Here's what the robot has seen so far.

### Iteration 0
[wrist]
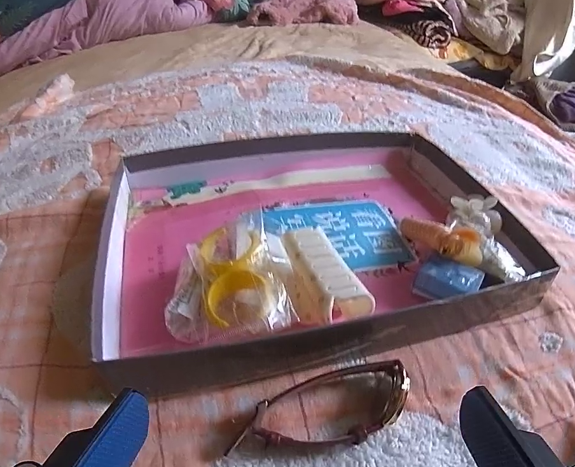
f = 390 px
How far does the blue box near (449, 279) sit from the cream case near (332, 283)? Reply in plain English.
Between the cream case near (332, 283) and the blue box near (449, 279), the distance is 8.3 cm.
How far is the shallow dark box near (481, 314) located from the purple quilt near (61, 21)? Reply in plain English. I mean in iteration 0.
The vector from the shallow dark box near (481, 314) to the purple quilt near (61, 21) has a length of 151.7 cm.
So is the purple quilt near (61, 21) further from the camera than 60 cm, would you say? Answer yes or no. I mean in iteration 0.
Yes

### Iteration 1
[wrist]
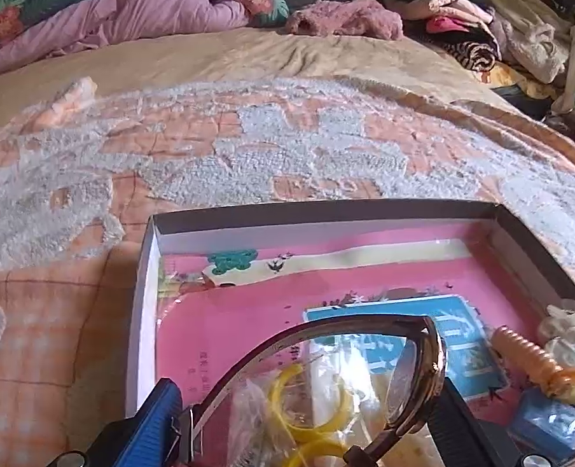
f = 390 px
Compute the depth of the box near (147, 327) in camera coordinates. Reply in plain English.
The camera depth at the box near (147, 327) is 21.2 cm.

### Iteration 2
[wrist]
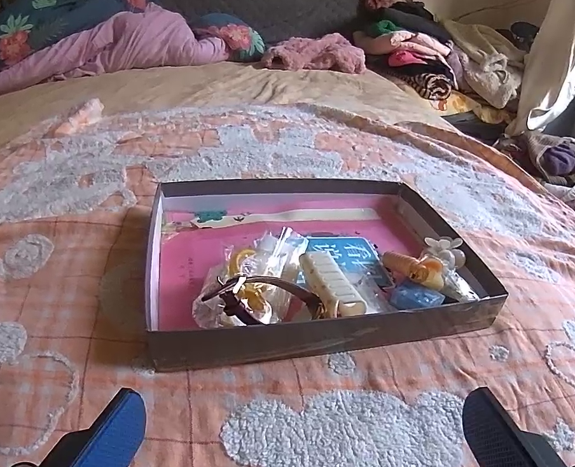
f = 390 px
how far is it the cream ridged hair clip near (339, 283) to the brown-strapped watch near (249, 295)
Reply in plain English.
The cream ridged hair clip near (339, 283) and the brown-strapped watch near (249, 295) are 7.0 cm apart.
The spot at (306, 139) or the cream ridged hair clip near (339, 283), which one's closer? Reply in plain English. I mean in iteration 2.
Of the cream ridged hair clip near (339, 283) and the spot at (306, 139), nearest the camera position is the cream ridged hair clip near (339, 283).
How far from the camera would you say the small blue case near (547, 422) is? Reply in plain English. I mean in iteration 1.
The camera sees the small blue case near (547, 422) at a depth of 16.2 cm.
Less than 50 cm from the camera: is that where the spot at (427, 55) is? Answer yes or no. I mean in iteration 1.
No
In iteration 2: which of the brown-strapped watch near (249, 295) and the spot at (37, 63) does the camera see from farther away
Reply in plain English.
Comparing how far the brown-strapped watch near (249, 295) and the spot at (37, 63) are from the camera, the farther is the spot at (37, 63).
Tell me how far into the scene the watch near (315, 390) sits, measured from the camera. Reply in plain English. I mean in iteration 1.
Judging by eye, the watch near (315, 390) is 16.5 cm from the camera.
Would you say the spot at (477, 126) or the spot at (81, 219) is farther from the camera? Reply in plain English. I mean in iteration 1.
Of the spot at (477, 126) and the spot at (81, 219), the one farther from the camera is the spot at (477, 126).
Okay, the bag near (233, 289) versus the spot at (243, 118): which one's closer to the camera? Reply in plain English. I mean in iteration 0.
Of the bag near (233, 289) and the spot at (243, 118), the shallower in depth is the bag near (233, 289).
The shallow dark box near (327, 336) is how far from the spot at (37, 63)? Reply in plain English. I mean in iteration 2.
Measured point to point, the spot at (37, 63) and the shallow dark box near (327, 336) are 150.4 cm apart.
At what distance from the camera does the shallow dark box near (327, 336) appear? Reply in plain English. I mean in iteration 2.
The shallow dark box near (327, 336) appears at a camera distance of 27.3 cm.
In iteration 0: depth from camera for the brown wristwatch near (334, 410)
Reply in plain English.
The distance between the lens and the brown wristwatch near (334, 410) is 19.2 cm.
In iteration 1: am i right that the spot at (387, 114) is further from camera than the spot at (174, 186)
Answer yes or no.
Yes
